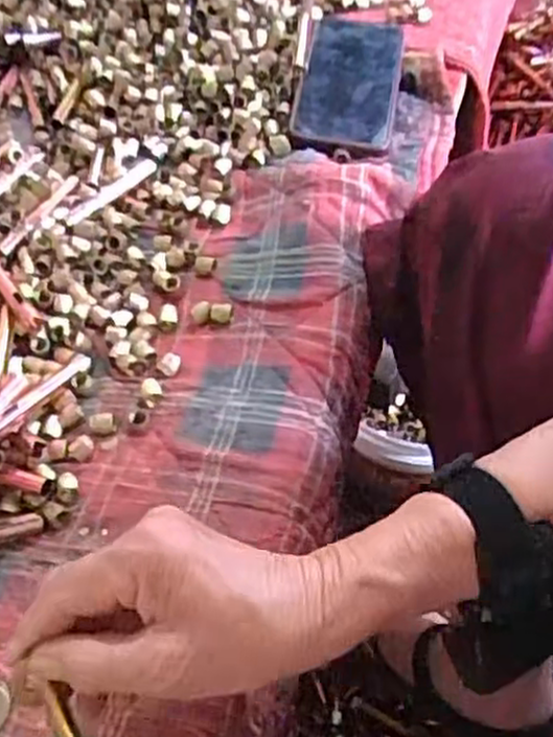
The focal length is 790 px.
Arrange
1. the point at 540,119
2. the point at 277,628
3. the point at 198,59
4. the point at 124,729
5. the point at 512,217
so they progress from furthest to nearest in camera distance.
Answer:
1. the point at 540,119
2. the point at 198,59
3. the point at 512,217
4. the point at 124,729
5. the point at 277,628

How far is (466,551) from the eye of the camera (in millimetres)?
312

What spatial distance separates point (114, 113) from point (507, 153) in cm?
33.0

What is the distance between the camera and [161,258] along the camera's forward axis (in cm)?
53.8

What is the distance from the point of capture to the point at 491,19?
28.70 inches

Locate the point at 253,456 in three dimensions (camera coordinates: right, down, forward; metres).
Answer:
(-0.012, 0.050, 0.435)

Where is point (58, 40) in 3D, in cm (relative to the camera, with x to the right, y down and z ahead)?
(-18.0, -26.8, 68.9)

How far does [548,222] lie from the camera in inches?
16.14

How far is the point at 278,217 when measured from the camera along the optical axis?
0.544 metres

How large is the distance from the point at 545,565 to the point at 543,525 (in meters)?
0.019

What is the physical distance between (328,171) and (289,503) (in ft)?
0.797

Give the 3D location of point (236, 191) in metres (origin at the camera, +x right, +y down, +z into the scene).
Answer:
(-0.027, -0.123, 0.577)

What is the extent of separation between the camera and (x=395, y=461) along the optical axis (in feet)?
2.454

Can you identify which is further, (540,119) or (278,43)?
(540,119)

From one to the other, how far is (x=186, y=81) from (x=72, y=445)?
0.325 meters

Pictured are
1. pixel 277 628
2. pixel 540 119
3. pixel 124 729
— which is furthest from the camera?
pixel 540 119

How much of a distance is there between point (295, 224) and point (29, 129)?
25.5 cm

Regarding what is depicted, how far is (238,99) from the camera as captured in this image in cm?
61.0

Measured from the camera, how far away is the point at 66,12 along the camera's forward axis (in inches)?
27.33

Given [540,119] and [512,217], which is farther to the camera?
[540,119]

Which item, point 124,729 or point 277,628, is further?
point 124,729

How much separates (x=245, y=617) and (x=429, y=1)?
600 mm

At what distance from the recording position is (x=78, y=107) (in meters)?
0.641
